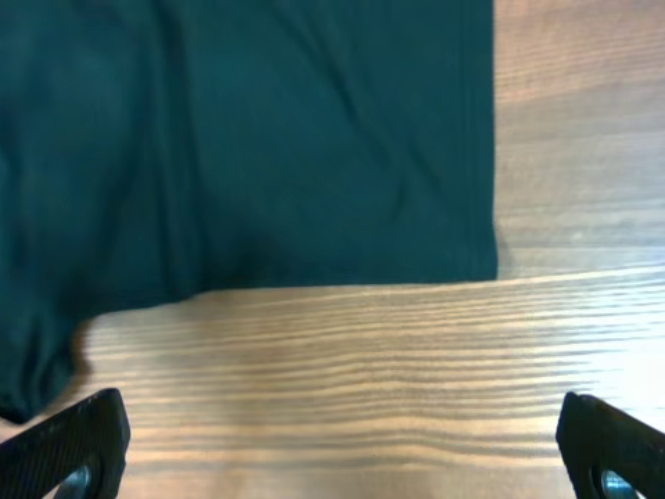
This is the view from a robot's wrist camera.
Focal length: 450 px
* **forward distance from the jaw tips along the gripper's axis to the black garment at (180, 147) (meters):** 0.27
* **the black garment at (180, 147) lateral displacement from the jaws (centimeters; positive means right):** -13
